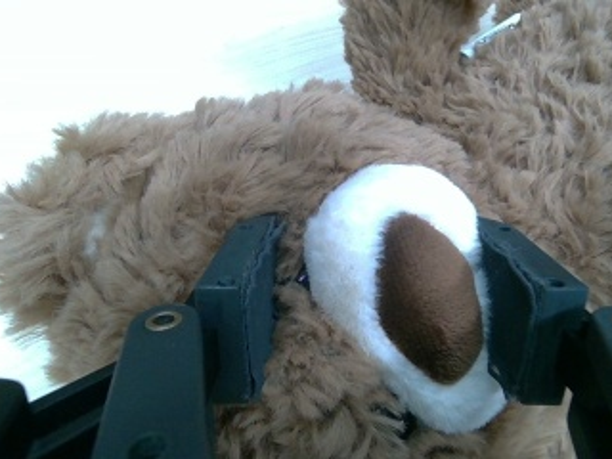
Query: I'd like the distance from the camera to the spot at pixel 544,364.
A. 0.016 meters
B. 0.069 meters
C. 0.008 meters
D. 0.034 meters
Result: B
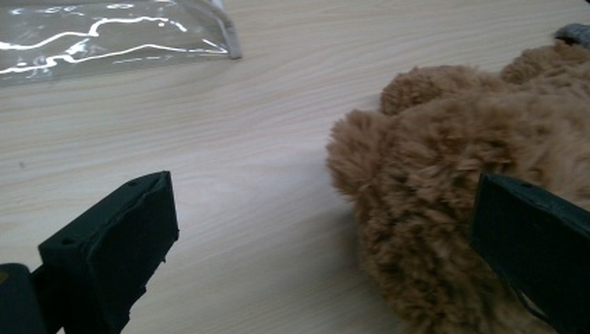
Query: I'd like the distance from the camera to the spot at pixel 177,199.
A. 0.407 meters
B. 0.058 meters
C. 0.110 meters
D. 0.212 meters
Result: D
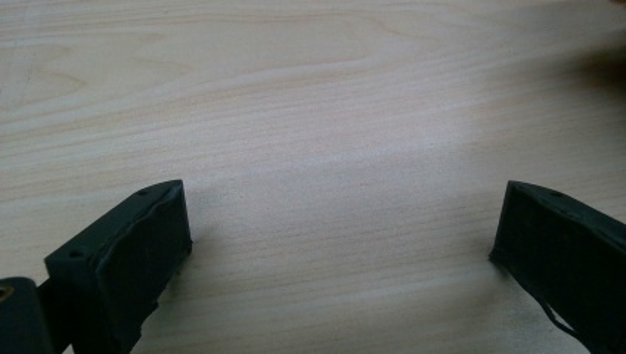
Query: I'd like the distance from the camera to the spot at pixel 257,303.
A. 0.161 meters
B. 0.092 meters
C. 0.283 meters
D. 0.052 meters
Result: B
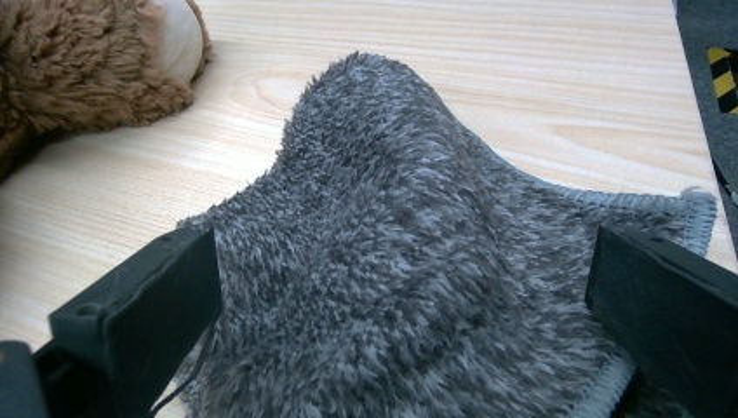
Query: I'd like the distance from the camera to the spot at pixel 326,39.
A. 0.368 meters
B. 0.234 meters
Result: B
